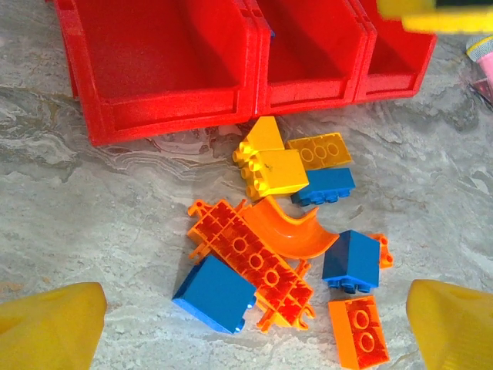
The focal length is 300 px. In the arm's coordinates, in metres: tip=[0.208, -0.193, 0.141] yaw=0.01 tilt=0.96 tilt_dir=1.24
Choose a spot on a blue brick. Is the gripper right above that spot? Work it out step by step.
Blue brick: at (351, 269)
Going straight down, the gripper lands at: (171, 313)
Error right in the picture ≈ 0.125 m
Error up in the picture ≈ 0.033 m
Picture right, in the arm's axes = (cos(yaw), sin(yaw)) = (cos(0.01), sin(0.01)) = (1.000, 0.010)
Picture up, in the arm's axes = (-sin(yaw), cos(yaw)) = (-0.010, 1.000)
Move = error right · picture right + error up · picture up = 0.125 · (1.000, 0.010) + 0.033 · (-0.010, 1.000) = (0.125, 0.034) m
Target = tip + move = (0.208, -0.193) + (0.125, 0.034) = (0.333, -0.159) m
Length of the move = √(0.125² + 0.034²) = 0.130 m
Lined up (within 0.02 m)? 0.130 ≥ 0.02, so no
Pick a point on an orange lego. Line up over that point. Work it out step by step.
Orange lego: at (360, 341)
Going straight down, the gripper lands at: (171, 313)
Error right in the picture ≈ 0.136 m
Error up in the picture ≈ -0.017 m
Picture right, in the arm's axes = (cos(yaw), sin(yaw)) = (cos(0.01), sin(0.01)) = (1.000, 0.010)
Picture up, in the arm's axes = (-sin(yaw), cos(yaw)) = (-0.010, 1.000)
Move = error right · picture right + error up · picture up = 0.136 · (1.000, 0.010) + (-0.017) · (-0.010, 1.000) = (0.136, -0.016) m
Target = tip + move = (0.208, -0.193) + (0.136, -0.016) = (0.344, -0.209) m
Length of the move = √(0.136² + (-0.016)²) = 0.137 m
Lined up before moving (within 0.02 m)? 0.137 ≥ 0.02, so no
